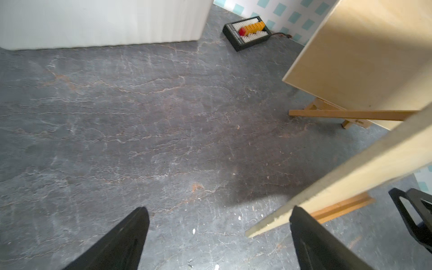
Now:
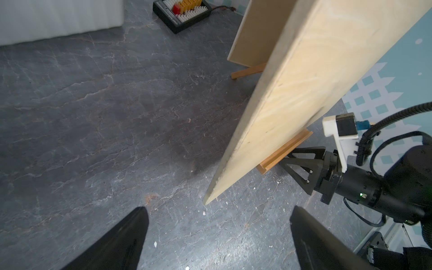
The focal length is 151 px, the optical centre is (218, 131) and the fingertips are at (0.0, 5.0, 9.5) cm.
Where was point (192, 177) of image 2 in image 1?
[234, 180]
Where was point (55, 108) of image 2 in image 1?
[142, 95]
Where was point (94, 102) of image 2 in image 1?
[169, 96]
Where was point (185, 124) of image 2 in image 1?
[234, 129]
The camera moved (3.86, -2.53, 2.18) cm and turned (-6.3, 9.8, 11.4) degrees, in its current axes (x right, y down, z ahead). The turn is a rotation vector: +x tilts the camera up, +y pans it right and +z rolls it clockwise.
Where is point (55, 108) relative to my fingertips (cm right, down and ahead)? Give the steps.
In image 1: (142, 95)
Lens distortion: small
With the camera's turn undone = (142, 95) rotated by (6.3, -9.8, -11.4) degrees = (95, 93)
Disparity in x = 95 - 55 = 40 px
Pixels from centre = 95 - 218 = -123 px
Depth = (focal length · move right - pixels from centre · move ahead) / disparity = (151 · 3.86 - (-123) · 2.18) / 40 = (582.86 - (-268.14)) / 40 = 851 / 40 = 21.3 cm
Right of the camera ≈ -23.1 cm
Down from the camera ≈ -2.9 cm
From the fingertips = (right, down, depth) - fingertips = (-23.1, -2.9, 21.3) - (0.0, 5.0, 9.5) = (-23.1, -7.9, 11.8) cm
Would closing now pinch that exact spot? no
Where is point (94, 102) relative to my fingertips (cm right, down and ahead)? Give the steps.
In image 1: (169, 96)
Lens distortion: small
With the camera's turn undone = (169, 96) rotated by (6.3, -9.8, -11.4) degrees = (128, 89)
Disparity in x = 128 - 94 = 34 px
Pixels from centre = 128 - 218 = -90 px
Depth = (focal length · move right - pixels from centre · move ahead) / disparity = (151 · 3.86 - (-90) · 2.18) / 34 = (582.86 - (-196.2)) / 34 = 779.06 / 34 = 22.9 cm
Right of the camera ≈ -18.8 cm
Down from the camera ≈ -4.0 cm
From the fingertips = (right, down, depth) - fingertips = (-18.8, -4.0, 22.9) - (0.0, 5.0, 9.5) = (-18.8, -9.0, 13.4) cm
Would closing now pinch that exact spot? no
